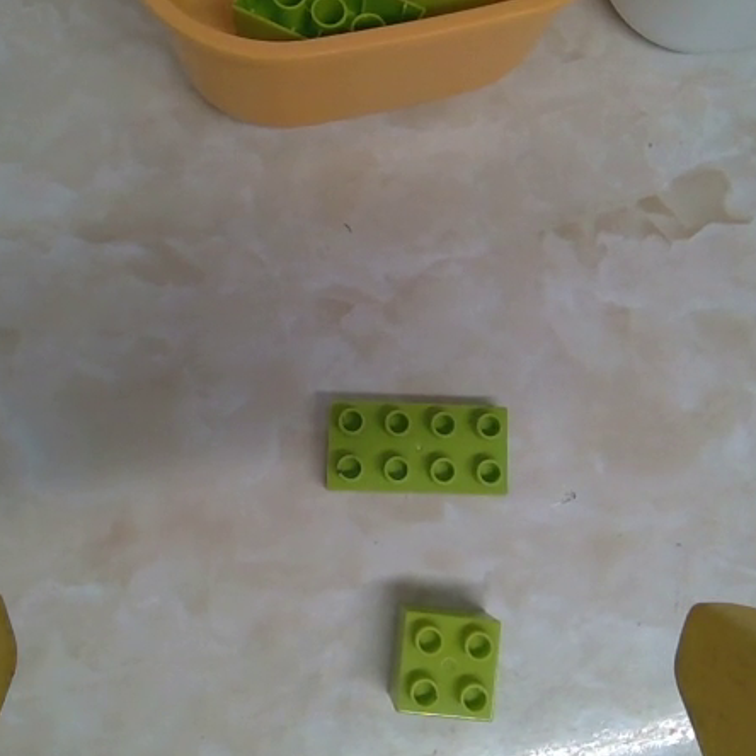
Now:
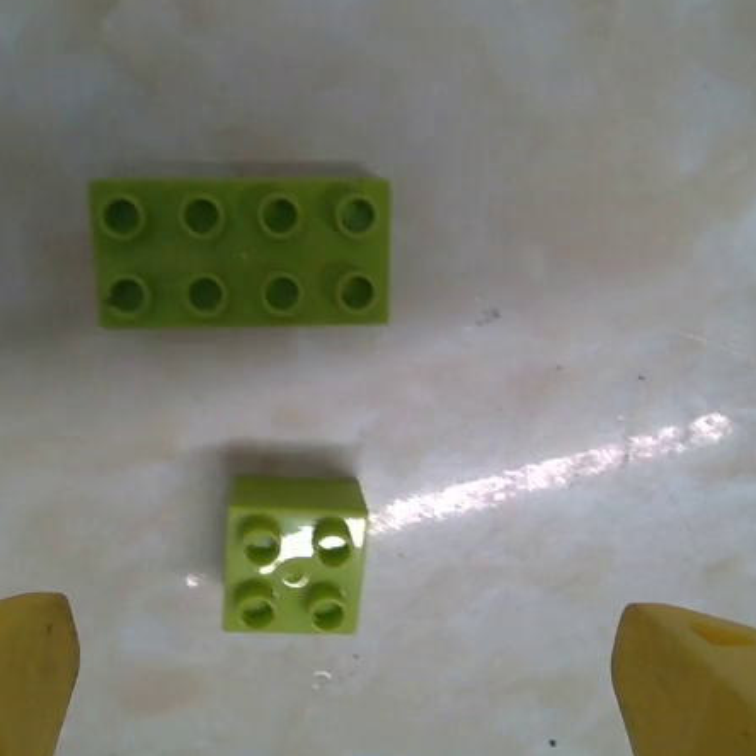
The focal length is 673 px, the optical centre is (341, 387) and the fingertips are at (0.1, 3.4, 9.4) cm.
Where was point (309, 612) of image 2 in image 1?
[461, 697]
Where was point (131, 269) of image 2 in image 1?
[354, 452]
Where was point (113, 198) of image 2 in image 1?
[348, 410]
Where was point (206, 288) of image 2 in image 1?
[398, 466]
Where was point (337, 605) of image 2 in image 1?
[482, 691]
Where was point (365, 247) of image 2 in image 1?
[494, 445]
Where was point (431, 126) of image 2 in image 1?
[528, 379]
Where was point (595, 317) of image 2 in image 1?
[640, 500]
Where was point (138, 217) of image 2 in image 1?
[361, 421]
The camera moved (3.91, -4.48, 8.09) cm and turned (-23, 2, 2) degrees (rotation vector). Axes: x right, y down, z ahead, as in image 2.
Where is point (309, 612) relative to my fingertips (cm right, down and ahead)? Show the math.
Match in image 1: (461, 697)
Lens distortion: small
With the camera's turn undone = (461, 697) rotated by (23, -2, -2) degrees = (432, 403)
Shift in y = 403 - 612 = -209 px
Pixels from centre = 403 - 387 = 16 px
Depth = (focal length * move down - pixels from centre * move ahead) / shift = (673 * (-4.48) - 16 * 8.09) / (-209) = (-3015.04 - 129.44) / (-209) = -3144.48 / (-209) = 15.0 cm
Right of the camera = (x - centre x) * depth / focal length = (309 - 341) * 15.0 / 673 = -0.7 cm
Down from the camera = (y - centre y) * depth / focal length = (612 - 387) * 15.0 / 673 = 5.0 cm
From the fingertips = (right, down, depth) - fingertips = (-0.7, 5.0, 15.0) - (0.1, 3.4, 9.4) = (-0.8, 1.6, 5.6) cm
Between the fingers? no
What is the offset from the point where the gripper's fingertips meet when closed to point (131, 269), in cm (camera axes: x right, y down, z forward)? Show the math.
Match in image 1: (354, 452)
Lens distortion: small
With the camera's turn undone = (354, 452) rotated by (23, -2, -2) degrees = (328, 175)
Shift in x = 328 - 131 = 197 px
Pixels from centre = 328 - 341 = -13 px
Depth = (focal length * move right - pixels from centre * move ahead) / shift = (673 * 3.91 - (-13) * 8.09) / 197 = (2631.43 - (-105.17)) / 197 = 2736.6 / 197 = 13.9 cm
Right of the camera = (x - centre x) * depth / focal length = (131 - 341) * 13.9 / 673 = -4.3 cm
Down from the camera = (y - centre y) * depth / focal length = (269 - 387) * 13.9 / 673 = -2.4 cm
From the fingertips = (right, down, depth) - fingertips = (-4.3, -2.4, 13.9) - (0.1, 3.4, 9.4) = (-4.4, -5.8, 4.5) cm
Between the fingers? no
